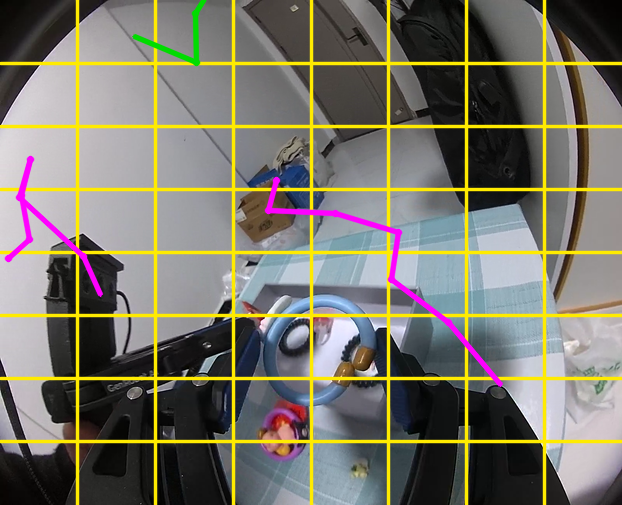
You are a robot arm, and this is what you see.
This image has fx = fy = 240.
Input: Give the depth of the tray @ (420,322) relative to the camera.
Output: about 6.4 inches
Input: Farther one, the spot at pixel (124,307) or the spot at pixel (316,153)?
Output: the spot at pixel (316,153)
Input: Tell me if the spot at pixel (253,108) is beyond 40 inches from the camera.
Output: yep
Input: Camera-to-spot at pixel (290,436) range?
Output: about 6.9 inches
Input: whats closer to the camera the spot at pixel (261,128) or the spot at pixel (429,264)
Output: the spot at pixel (429,264)
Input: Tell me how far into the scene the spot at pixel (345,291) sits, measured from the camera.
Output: about 8.3 inches
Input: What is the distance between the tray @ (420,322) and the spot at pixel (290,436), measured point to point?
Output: about 5.9 inches
